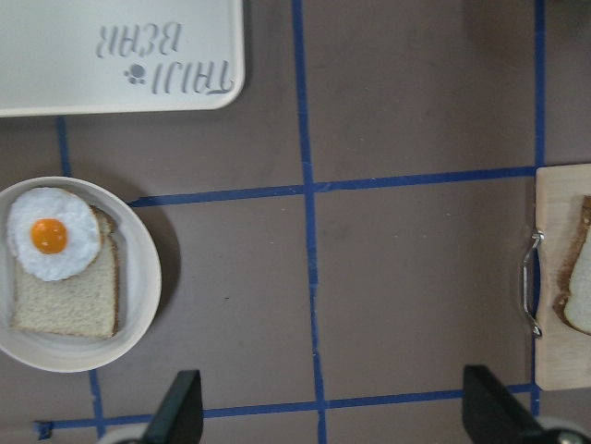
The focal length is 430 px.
Question: camera fixed. does the fried egg move left or right to get centred horizontally?
Answer: right

Question: Looking from the plate at (x=50, y=351) in the image, is the fried egg up or down?
Answer: up

Question: Which way must the plate at (x=50, y=351) move, left or right in the image, to line up with the gripper?
Answer: right

